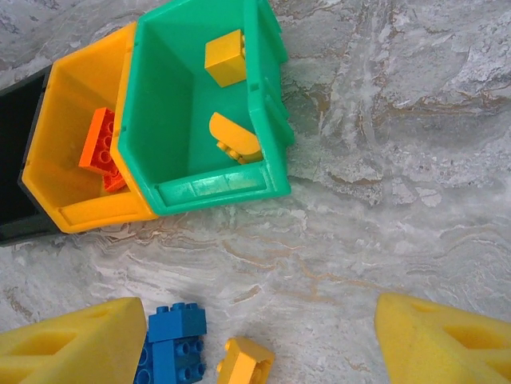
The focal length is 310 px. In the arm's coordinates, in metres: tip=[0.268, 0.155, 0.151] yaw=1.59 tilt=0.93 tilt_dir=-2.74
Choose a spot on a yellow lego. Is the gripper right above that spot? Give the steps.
Yellow lego: at (243, 364)
Going straight down, the gripper lands at: (352, 315)
Offset right in the image ≈ -0.064 m
Offset up in the image ≈ -0.028 m
Image right, in the arm's axes = (cos(yaw), sin(yaw)) = (cos(1.59), sin(1.59)) = (-0.019, 1.000)
Image up, in the arm's axes = (-sin(yaw), cos(yaw)) = (-1.000, -0.019)
Move = offset right · image right + offset up · image up = -0.064 · (-0.019, 1.000) + (-0.028) · (-1.000, -0.019) = (0.029, -0.063) m
Goal = tip + move = (0.268, 0.155) + (0.029, -0.063) = (0.297, 0.092) m
Distance to move = √(0.029² + (-0.063)²) = 0.069 m
Lined up (within 0.02 m)? 0.069 ≥ 0.02, so no
